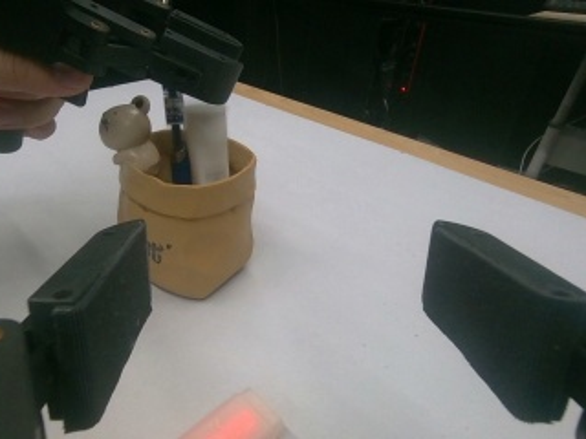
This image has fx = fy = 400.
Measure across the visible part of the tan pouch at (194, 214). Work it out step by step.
Real size ≈ 7.7 cm
Edge pixels: (117, 210), (249, 218)
Size in pixels = √((249 − 117)² + (218 − 210)²) = 132 px
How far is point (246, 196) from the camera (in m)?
0.22
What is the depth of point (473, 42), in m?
1.66
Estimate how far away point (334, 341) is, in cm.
21.6
